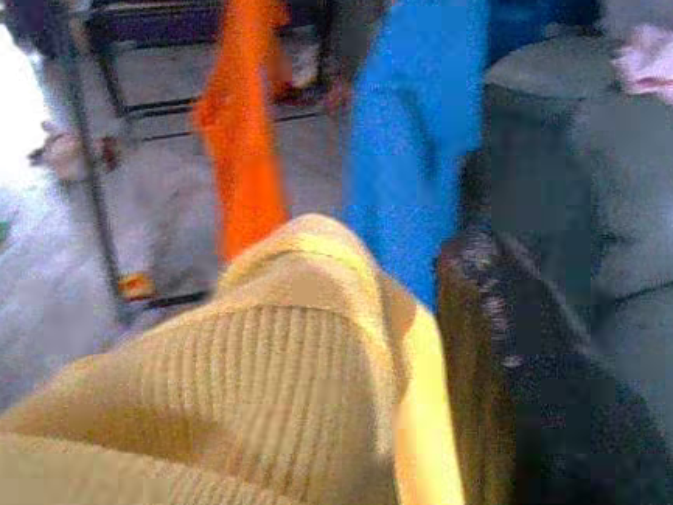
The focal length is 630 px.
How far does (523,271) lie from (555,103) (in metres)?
0.821

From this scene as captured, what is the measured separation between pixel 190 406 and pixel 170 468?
1.0 centimetres

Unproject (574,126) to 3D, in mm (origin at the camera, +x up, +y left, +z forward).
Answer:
(160, -304, 784)

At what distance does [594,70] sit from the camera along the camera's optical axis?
2.728ft

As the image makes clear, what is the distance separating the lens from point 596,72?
0.828 meters

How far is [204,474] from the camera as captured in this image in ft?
0.213

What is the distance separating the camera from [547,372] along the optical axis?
0.064m

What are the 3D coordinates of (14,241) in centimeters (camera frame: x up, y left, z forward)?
(2.4, 69.7, 135.9)

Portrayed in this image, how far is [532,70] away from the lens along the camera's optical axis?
0.880m

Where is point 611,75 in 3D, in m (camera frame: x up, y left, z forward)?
(0.235, -0.366, 0.812)

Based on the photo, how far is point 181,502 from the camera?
0.208 feet

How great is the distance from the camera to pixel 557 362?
0.215ft

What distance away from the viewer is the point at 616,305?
73.6 centimetres

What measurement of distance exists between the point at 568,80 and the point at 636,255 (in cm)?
27.9

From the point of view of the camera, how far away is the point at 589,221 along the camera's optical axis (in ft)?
2.489
